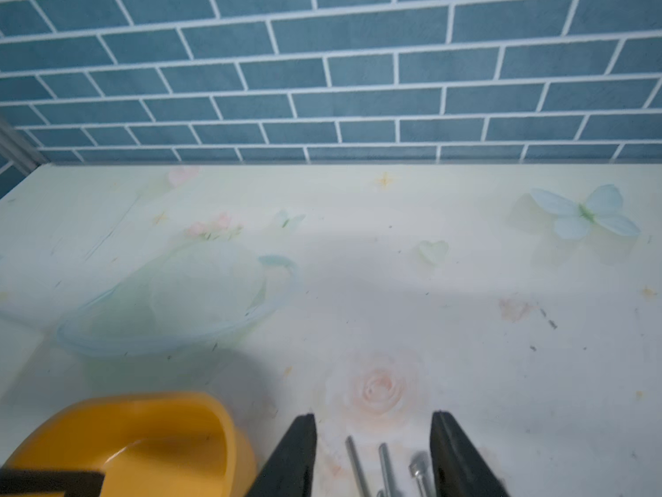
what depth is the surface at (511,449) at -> 0.216 m.
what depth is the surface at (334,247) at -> 0.377 m.
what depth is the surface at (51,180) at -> 0.599 m.
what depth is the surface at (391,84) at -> 0.409 m.
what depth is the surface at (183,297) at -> 0.373 m.
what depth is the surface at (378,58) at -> 0.390 m.
